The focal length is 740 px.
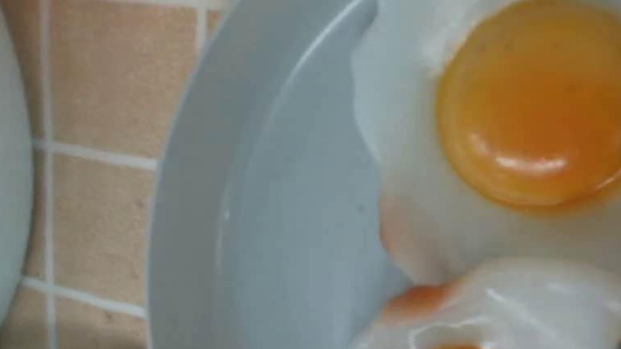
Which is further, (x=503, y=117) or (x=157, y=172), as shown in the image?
(x=157, y=172)

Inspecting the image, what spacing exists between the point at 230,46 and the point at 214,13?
0.024 m

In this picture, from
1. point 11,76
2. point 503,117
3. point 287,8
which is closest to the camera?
point 503,117

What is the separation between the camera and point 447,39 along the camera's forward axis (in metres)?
0.139

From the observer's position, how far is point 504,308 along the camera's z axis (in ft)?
0.404

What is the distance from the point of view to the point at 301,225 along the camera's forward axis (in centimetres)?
17.1

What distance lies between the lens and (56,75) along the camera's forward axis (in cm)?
20.8

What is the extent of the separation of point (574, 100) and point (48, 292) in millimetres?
158

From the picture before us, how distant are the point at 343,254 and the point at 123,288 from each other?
2.74 inches

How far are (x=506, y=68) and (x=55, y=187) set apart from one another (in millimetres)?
134

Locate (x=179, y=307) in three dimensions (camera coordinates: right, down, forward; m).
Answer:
(-0.030, 0.031, 0.175)

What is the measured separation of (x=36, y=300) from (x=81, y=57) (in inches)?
2.80

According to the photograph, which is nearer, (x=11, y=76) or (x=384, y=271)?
(x=384, y=271)

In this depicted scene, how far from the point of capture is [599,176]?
0.126 m

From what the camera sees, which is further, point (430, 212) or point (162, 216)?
point (162, 216)

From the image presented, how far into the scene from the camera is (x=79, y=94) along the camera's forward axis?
0.671 ft

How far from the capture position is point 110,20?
0.196 metres

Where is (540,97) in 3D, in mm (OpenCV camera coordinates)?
(41, -14, 128)

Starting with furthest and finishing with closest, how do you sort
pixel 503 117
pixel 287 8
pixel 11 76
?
1. pixel 11 76
2. pixel 287 8
3. pixel 503 117

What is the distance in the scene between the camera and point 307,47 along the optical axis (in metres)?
0.161

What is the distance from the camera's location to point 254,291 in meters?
0.177

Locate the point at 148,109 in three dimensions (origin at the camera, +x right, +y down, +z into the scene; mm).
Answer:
(-40, -16, 194)

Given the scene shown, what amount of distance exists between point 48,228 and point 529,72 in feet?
0.473
